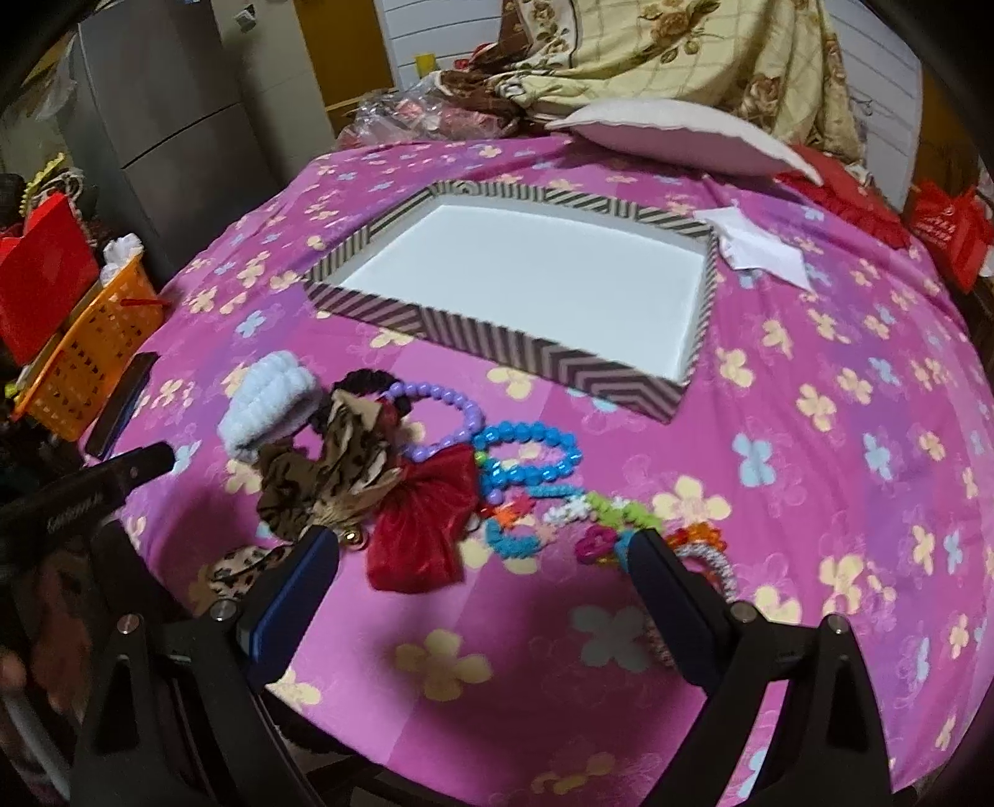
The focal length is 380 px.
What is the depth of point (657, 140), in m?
0.39
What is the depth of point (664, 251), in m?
0.31
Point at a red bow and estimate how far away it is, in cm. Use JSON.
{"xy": [412, 556], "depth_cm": 16.9}
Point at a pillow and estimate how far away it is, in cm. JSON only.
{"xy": [681, 133], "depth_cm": 35.6}
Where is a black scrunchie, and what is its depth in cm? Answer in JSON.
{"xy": [360, 382], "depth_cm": 25.6}
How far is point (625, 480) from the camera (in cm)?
19.8
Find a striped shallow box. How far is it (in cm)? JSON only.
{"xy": [653, 396], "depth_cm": 19.9}
